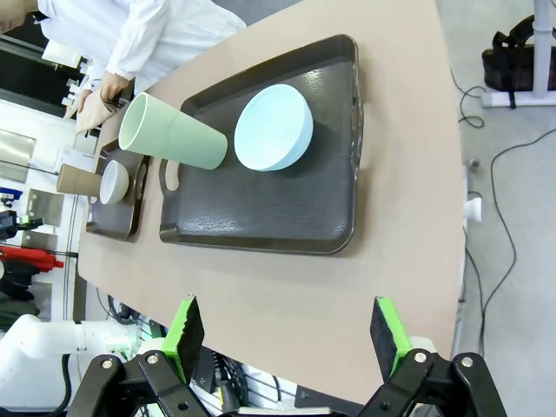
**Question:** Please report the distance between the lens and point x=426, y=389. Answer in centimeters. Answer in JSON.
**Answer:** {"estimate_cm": 8.6}

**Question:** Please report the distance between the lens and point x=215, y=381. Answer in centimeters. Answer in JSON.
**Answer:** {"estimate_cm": 63.4}

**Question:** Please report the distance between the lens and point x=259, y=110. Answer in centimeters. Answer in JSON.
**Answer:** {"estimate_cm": 40.1}

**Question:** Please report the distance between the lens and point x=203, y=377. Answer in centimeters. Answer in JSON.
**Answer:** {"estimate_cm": 65.5}

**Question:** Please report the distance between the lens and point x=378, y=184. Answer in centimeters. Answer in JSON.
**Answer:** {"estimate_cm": 33.7}

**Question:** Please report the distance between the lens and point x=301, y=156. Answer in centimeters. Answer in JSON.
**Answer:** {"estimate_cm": 40.8}

